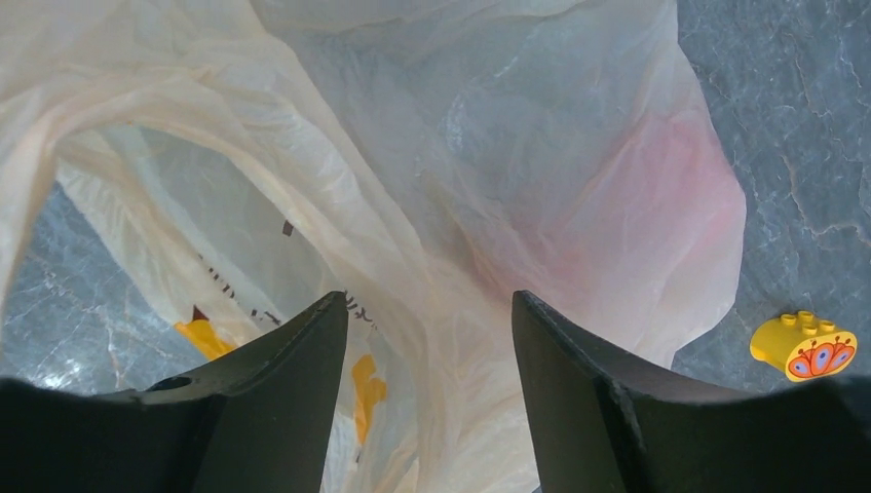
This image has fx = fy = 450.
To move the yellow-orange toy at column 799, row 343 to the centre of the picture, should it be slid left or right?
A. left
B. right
A
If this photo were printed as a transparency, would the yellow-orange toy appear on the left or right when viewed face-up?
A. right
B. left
A
